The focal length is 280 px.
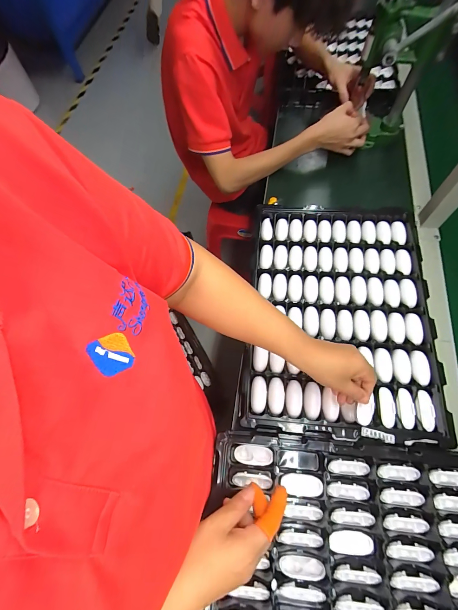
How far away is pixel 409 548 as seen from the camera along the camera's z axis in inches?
14.76

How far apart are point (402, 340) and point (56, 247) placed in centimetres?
54.9

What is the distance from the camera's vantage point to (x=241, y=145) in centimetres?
85.5

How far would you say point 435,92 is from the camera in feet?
2.063

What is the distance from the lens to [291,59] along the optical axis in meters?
0.930

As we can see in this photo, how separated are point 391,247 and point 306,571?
569 mm

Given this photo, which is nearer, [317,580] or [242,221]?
[317,580]

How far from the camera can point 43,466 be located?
0.143 m

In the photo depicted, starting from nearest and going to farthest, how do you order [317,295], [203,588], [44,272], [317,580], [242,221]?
[44,272] < [203,588] < [317,580] < [317,295] < [242,221]

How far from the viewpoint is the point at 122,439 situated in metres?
0.168

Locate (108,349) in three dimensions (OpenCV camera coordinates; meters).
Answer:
(-0.074, 0.027, 0.175)

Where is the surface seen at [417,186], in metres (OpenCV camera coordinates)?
(0.531, -0.331, 0.786)

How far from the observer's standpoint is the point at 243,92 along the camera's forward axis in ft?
2.466

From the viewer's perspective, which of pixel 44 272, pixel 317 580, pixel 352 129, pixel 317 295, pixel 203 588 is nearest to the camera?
pixel 44 272

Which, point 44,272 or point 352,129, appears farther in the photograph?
point 352,129

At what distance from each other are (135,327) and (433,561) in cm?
49.9

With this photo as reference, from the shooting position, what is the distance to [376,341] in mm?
509

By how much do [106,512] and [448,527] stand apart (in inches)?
18.49

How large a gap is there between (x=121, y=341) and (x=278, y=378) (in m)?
0.375

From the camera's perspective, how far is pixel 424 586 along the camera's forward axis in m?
0.358

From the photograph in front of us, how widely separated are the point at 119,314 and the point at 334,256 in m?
0.513

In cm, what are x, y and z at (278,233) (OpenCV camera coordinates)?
(11.0, -15.5, 61.4)

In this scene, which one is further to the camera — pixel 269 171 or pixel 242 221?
pixel 242 221
